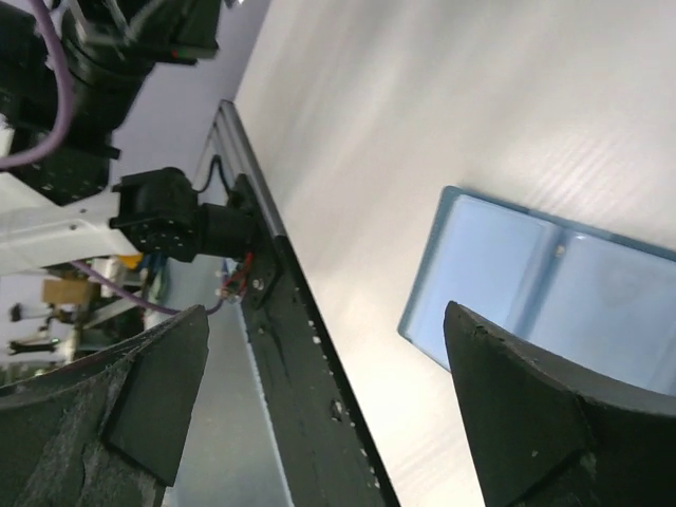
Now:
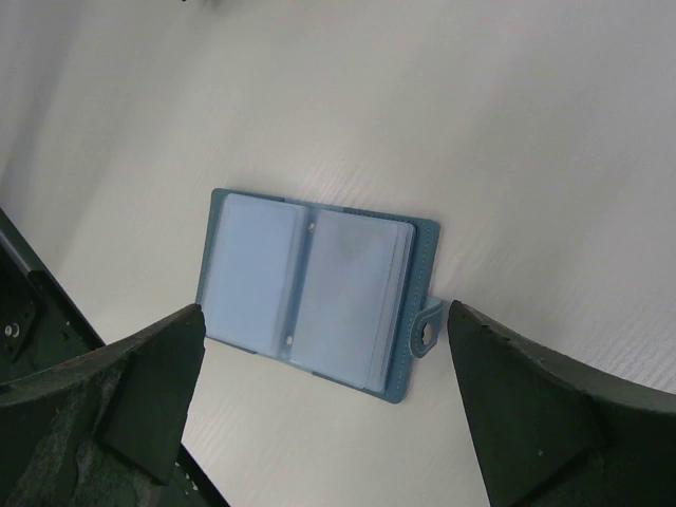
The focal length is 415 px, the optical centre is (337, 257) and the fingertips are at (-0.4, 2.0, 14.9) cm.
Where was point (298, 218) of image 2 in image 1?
[543, 236]
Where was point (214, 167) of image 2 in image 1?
[449, 160]
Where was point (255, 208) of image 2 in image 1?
[489, 215]
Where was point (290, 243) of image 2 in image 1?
[529, 262]
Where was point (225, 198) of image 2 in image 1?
[456, 198]
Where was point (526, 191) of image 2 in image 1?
out of view
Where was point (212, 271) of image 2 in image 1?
[432, 270]
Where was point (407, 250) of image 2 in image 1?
out of view
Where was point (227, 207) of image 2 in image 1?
[457, 208]
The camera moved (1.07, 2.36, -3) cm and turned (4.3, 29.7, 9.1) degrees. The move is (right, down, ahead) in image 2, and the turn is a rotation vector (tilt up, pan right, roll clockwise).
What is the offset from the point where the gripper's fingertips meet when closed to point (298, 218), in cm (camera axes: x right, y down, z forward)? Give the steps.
Same point in image 1: (543, 236)
Lens distortion: small
Corrected for the turn = (543, 236) rotated by (-4.3, -29.7, -9.1) degrees = (311, 256)
Shift in y = 256 - 218 = 38 px
Pixels from centre = 256 - 257 = -1 px
Depth = (focal length · move down - pixels from centre · move ahead) / shift = (415 · 2.36 - (-1) · (-3)) / 38 = (979.4 - 3) / 38 = 976.4 / 38 = 25.7 cm
Right of the camera = (x - centre x) · depth / focal length = (298 - 337) · 25.7 / 415 = -2.4 cm
Down from the camera = (y - centre y) · depth / focal length = (218 - 257) · 25.7 / 415 = -2.4 cm
From the fingertips = (right, down, depth) - fingertips = (-2.4, -2.4, 25.7) - (-0.4, 2.0, 14.9) = (-2.0, -4.4, 10.8) cm
Between the fingers? no
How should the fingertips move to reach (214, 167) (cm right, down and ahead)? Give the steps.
Same point in image 1: (449, 160)
Lens distortion: small
Corrected for the turn = (449, 160) rotated by (-4.3, -29.7, -9.1) degrees = (215, 193)
Shift in y = 193 - 167 = 26 px
Pixels from centre = 193 - 257 = -64 px
Depth = (focal length · move down - pixels from centre · move ahead) / shift = (415 · 2.36 - (-64) · (-3)) / 26 = (979.4 - 192) / 26 = 787.4 / 26 = 30.3 cm
Right of the camera = (x - centre x) · depth / focal length = (214 - 337) · 30.3 / 415 = -9.0 cm
Down from the camera = (y - centre y) · depth / focal length = (167 - 257) · 30.3 / 415 = -6.6 cm
From the fingertips = (right, down, depth) - fingertips = (-9.0, -6.6, 30.3) - (-0.4, 2.0, 14.9) = (-8.6, -8.6, 15.4) cm
Between the fingers? no
